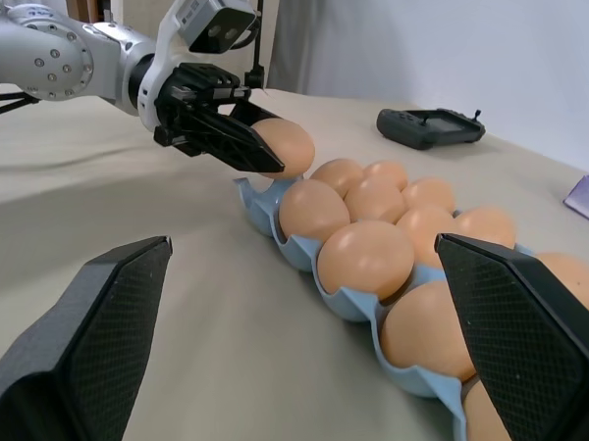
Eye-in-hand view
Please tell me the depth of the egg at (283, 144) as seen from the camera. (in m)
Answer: 0.254 metres
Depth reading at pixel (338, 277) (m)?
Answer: 0.191 metres
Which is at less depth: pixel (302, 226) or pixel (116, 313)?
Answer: pixel (116, 313)
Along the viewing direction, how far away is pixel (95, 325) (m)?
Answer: 0.062 metres
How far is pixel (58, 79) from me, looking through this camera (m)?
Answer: 0.263 metres
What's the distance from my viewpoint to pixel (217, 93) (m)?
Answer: 0.270 metres
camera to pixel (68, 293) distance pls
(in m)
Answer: 0.067 metres
